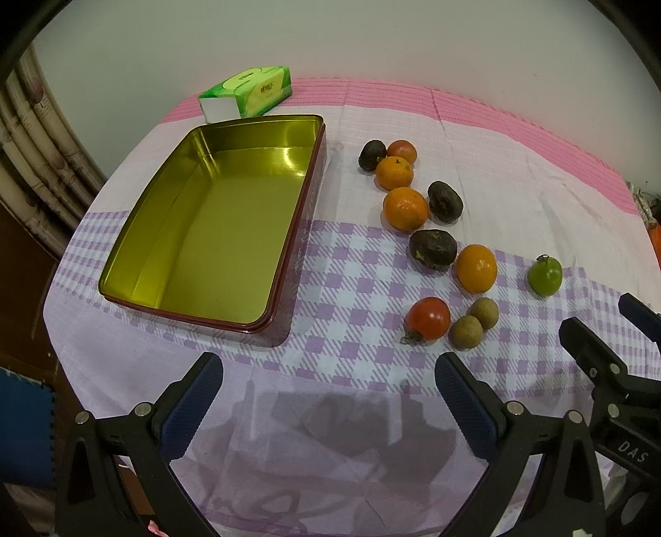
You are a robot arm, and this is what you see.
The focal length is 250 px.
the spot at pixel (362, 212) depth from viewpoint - 23.4 cm
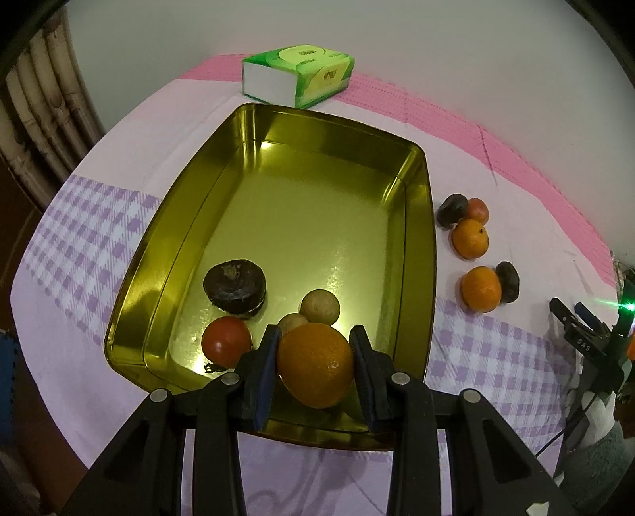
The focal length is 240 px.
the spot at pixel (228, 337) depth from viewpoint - 12.7 cm
